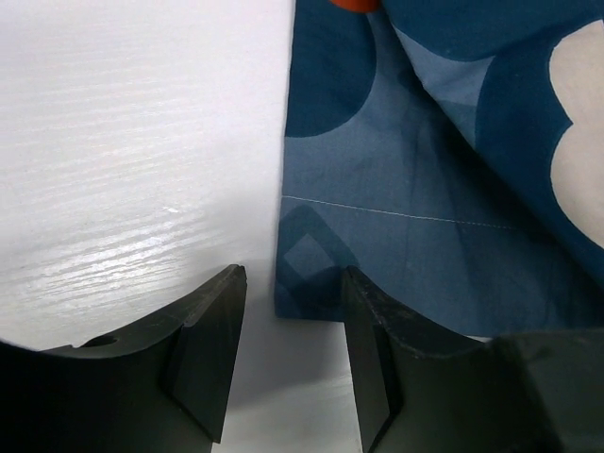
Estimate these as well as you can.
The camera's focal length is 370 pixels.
### The blue bear-print cloth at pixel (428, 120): how far in front of the fingers, along the direction the hand points in cm?
Around 5.6 cm forward.

### L/R offset to the blue bear-print cloth from the tips in cm?
Just about 6.0 cm to the right.

